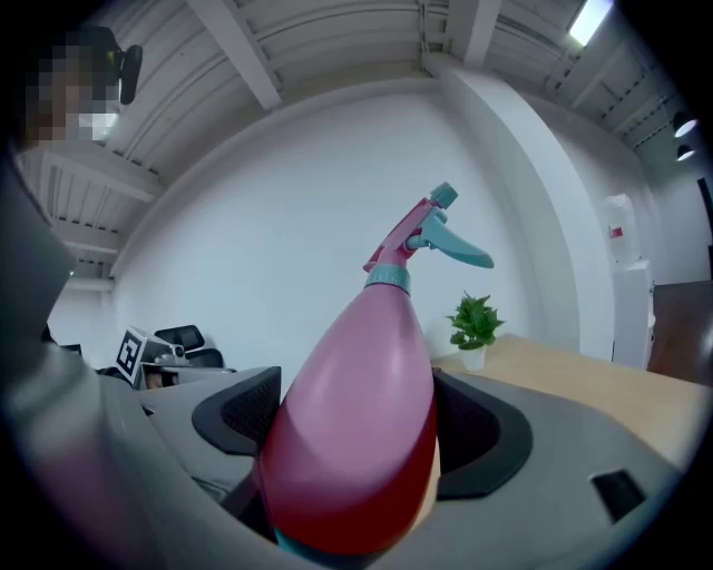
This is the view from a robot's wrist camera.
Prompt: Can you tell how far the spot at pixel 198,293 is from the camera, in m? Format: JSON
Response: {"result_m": 1.44}

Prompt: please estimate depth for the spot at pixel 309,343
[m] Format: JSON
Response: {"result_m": 1.26}

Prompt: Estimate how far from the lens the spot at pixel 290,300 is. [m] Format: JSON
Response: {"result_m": 1.29}

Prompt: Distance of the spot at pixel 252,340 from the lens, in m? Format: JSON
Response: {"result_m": 1.33}

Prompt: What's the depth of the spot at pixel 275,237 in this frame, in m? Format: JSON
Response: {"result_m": 1.32}

